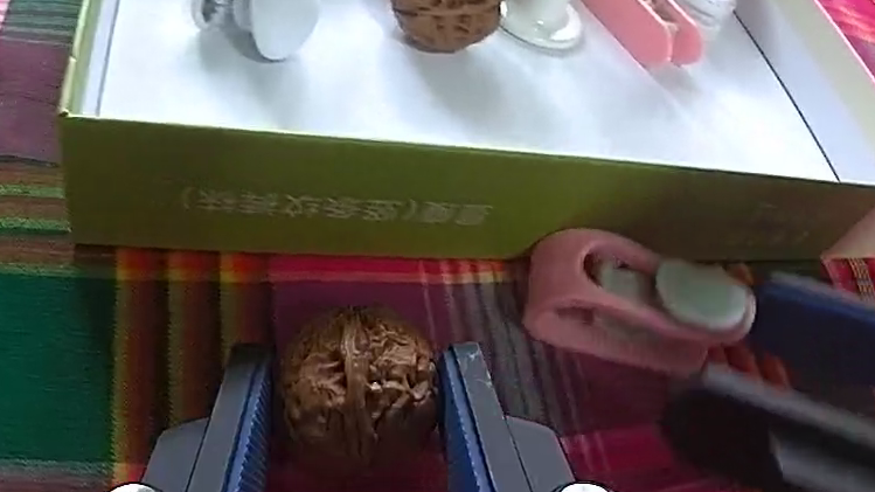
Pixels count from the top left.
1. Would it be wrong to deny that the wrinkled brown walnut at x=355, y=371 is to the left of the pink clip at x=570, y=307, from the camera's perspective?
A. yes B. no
A
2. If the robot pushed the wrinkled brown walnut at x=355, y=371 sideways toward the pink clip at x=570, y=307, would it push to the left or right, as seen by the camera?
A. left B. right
B
